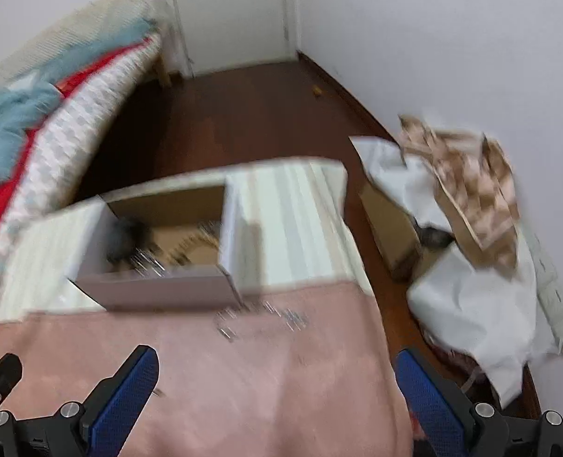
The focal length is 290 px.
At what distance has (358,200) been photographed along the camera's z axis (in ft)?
3.295

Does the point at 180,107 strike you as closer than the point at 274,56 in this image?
Yes

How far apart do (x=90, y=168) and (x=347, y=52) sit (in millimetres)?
1491

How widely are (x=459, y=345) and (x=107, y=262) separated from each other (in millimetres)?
667

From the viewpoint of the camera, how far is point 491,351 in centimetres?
43.9

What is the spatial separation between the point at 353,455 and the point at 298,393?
0.263 feet

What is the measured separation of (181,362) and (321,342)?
0.143 metres

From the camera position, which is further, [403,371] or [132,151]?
[132,151]

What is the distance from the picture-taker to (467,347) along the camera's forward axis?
1.555 feet

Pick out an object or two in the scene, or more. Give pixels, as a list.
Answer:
- chain (262, 318)

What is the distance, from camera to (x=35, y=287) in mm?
315

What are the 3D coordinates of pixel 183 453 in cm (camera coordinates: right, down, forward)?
(-9.1, 20.4, 19.1)

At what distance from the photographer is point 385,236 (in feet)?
2.430

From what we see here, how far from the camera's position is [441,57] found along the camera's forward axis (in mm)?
658

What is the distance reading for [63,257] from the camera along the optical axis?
1.139 feet

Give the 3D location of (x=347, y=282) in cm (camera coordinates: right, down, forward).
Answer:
(7.3, 5.7, 30.2)

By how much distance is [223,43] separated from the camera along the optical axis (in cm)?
186.6

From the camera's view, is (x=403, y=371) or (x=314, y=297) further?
(x=314, y=297)
